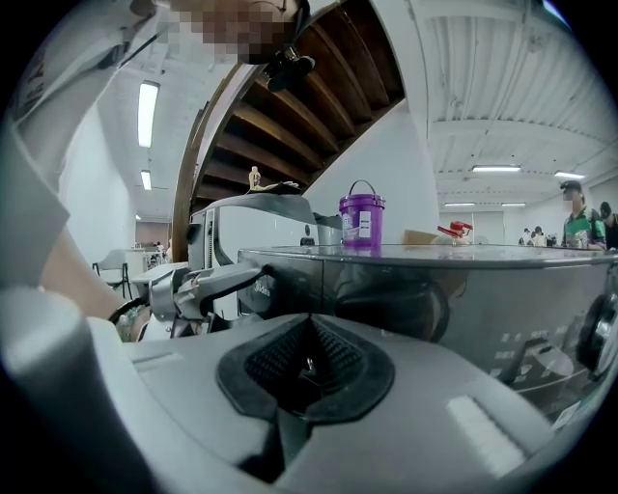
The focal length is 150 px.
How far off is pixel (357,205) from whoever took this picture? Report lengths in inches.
18.1 in
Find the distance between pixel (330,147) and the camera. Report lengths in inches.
57.6 in
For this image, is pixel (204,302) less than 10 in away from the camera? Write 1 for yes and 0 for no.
1
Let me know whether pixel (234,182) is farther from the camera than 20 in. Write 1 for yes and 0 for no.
1
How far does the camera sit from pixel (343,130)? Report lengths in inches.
53.5 in
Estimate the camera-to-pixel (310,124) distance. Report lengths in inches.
43.9 in
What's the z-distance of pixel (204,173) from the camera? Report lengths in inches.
39.8 in
